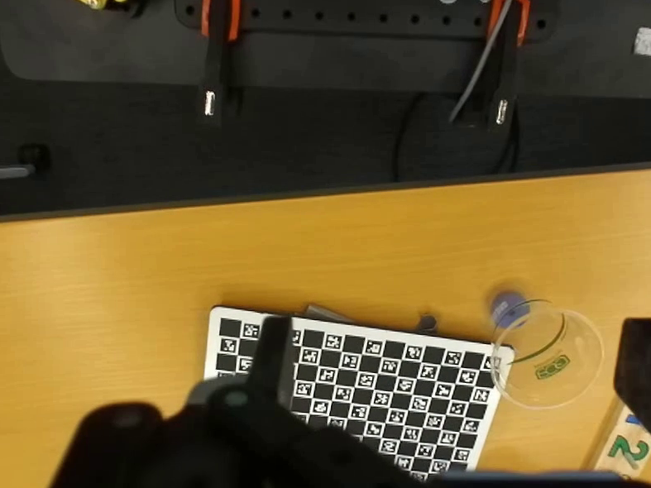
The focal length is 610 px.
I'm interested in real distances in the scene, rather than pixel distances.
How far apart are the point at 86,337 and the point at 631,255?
537 millimetres

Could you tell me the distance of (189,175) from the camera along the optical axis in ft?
5.26

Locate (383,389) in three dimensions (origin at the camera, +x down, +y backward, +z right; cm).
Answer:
(15.0, -61.7, 5.9)

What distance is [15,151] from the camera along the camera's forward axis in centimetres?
160.0

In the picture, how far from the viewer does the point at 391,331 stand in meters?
0.59

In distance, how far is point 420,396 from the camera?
0.62m

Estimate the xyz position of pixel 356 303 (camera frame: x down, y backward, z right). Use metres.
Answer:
(0.059, -0.592, 0.030)

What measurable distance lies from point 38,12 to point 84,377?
1.137 ft

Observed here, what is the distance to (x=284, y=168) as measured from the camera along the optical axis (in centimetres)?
158.6

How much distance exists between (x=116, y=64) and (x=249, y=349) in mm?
286

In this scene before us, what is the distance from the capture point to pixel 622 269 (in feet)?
1.89

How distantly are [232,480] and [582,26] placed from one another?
19.95 inches

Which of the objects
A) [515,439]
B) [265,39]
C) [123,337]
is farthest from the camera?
[515,439]

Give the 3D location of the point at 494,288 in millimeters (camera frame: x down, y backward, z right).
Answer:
(43, -585, 164)

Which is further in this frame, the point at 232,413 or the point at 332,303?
the point at 332,303

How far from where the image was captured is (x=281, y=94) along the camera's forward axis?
1.53 m

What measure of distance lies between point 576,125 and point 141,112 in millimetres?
1099

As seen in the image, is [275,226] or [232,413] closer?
[232,413]

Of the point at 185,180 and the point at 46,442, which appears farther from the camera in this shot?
the point at 185,180

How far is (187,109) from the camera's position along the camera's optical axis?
5.087 feet

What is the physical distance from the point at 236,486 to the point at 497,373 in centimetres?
53.9

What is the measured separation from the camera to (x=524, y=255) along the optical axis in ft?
1.88

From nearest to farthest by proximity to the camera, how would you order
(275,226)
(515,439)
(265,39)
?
1. (265,39)
2. (275,226)
3. (515,439)
